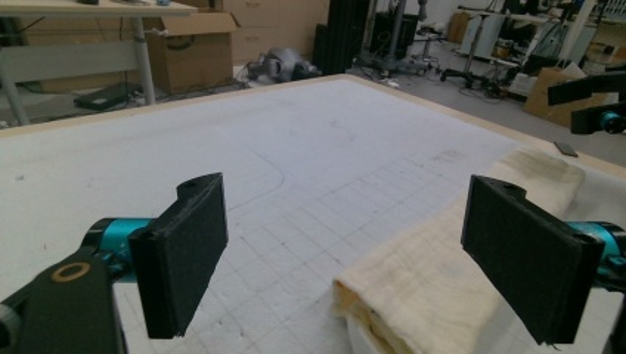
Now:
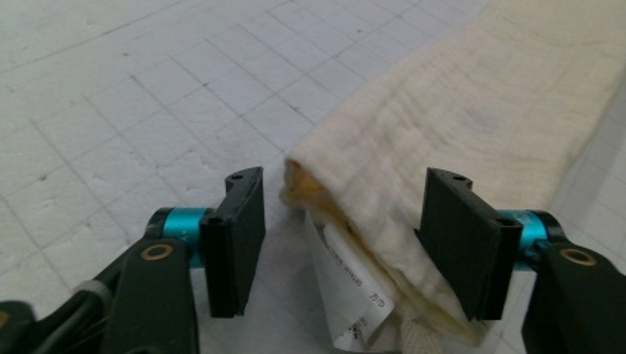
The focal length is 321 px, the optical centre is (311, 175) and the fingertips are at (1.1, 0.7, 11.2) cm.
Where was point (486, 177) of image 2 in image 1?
[453, 302]
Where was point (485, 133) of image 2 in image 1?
[453, 277]
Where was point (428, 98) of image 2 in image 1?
[417, 255]
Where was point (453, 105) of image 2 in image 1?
[433, 260]
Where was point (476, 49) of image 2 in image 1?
[447, 226]
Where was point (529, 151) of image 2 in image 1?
[477, 288]
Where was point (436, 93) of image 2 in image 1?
[421, 252]
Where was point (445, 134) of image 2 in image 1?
[427, 277]
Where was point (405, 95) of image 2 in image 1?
[402, 252]
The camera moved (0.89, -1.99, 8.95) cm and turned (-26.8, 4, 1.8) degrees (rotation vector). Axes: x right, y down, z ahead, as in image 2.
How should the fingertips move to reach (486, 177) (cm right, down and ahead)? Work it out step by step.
Same point in image 1: (453, 302)
Lens distortion: small
Corrected for the turn = (453, 302) rotated by (26.8, -4, -1.8) degrees = (420, 141)
Disparity in x = 420 - 486 = -66 px
Pixels from centre = 420 - 311 = 109 px
Depth = (focal length × move right - pixels from centre × move ahead) / disparity = (321 × 0.89 - 109 × 8.95) / (-66) = (285.69 - 975.55) / (-66) = -689.86 / (-66) = 10.5 cm
Right of the camera = (x - centre x) × depth / focal length = (486 - 311) × 10.5 / 321 = 5.7 cm
Down from the camera = (y - centre y) × depth / focal length = (177 - 175) × 10.5 / 321 = 0.1 cm
From the fingertips = (right, down, depth) - fingertips = (5.7, 0.1, 10.5) - (1.1, 0.7, 11.2) = (4.6, -0.6, -0.7) cm
Between the fingers? maybe
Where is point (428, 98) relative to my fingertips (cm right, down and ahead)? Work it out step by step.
Same point in image 1: (417, 255)
Lens distortion: small
Corrected for the turn = (417, 255) rotated by (26.8, -4, -1.8) degrees = (392, 99)
Disparity in x = 392 - 428 = -36 px
Pixels from centre = 392 - 311 = 81 px
Depth = (focal length × move right - pixels from centre × move ahead) / disparity = (321 × 0.89 - 81 × 8.95) / (-36) = (285.69 - 724.95) / (-36) = -439.26 / (-36) = 12.2 cm
Right of the camera = (x - centre x) × depth / focal length = (428 - 311) × 12.2 / 321 = 4.4 cm
Down from the camera = (y - centre y) × depth / focal length = (98 - 175) × 12.2 / 321 = -2.9 cm
From the fingertips = (right, down, depth) - fingertips = (4.4, -2.9, 12.2) - (1.1, 0.7, 11.2) = (3.3, -3.6, 1.0) cm
Between the fingers? no
